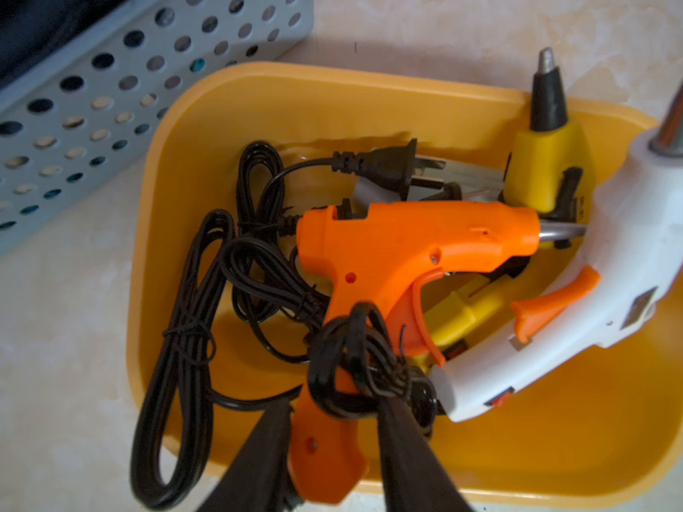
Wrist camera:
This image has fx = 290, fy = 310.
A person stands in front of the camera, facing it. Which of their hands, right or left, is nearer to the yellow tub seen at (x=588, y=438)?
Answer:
Left.
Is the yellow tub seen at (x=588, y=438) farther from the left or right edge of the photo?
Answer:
Left.
